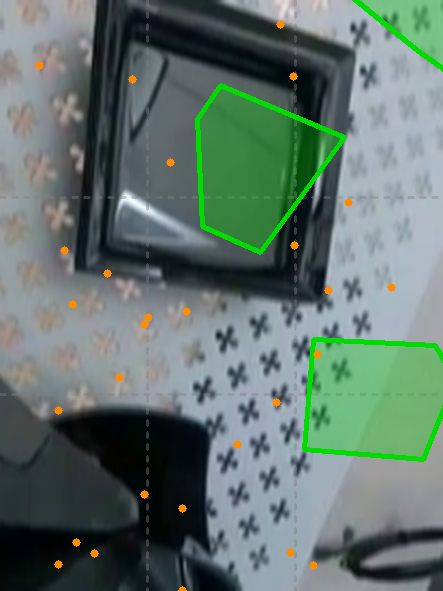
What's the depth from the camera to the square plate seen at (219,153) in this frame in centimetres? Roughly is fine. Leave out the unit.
18
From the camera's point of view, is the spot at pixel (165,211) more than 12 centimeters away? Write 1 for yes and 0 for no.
1
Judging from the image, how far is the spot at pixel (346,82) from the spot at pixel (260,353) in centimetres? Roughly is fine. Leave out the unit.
7
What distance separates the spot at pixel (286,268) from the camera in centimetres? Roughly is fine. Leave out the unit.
19
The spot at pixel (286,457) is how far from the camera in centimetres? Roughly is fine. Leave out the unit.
21
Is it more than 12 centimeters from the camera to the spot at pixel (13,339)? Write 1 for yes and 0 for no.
1
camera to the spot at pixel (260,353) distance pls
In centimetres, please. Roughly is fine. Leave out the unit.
20
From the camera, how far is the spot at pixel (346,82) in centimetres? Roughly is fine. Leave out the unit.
19
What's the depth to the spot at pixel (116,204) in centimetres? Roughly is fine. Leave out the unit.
17
